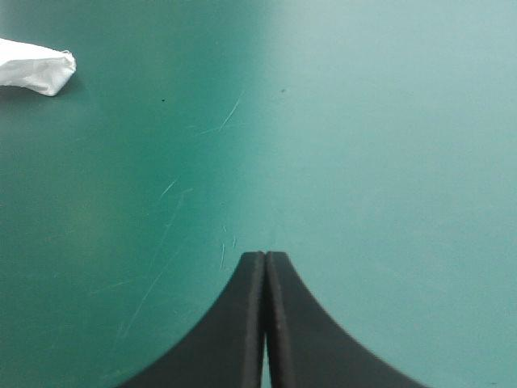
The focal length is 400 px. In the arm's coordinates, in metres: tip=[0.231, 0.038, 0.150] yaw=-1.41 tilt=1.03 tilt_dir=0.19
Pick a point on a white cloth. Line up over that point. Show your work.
White cloth: at (40, 69)
Spot straight below the gripper: (267, 353)
Offset right in the picture ≈ -0.167 m
Offset up in the picture ≈ 0.194 m
Picture right, in the arm's axes = (cos(yaw), sin(yaw)) = (cos(-1.41), sin(-1.41)) = (0.160, -0.987)
Picture up, in the arm's axes = (-sin(yaw), cos(yaw)) = (0.987, 0.160)
Move = offset right · picture right + offset up · picture up = -0.167 · (0.160, -0.987) + 0.194 · (0.987, 0.160) = (0.165, 0.196) m
Goal = tip + move = (0.231, 0.038) + (0.165, 0.196) = (0.396, 0.234) m
Distance to move = √(0.165² + 0.196²) = 0.256 m
Lined up to begin with (within 0.02 m)? 0.256 ≥ 0.02, so no
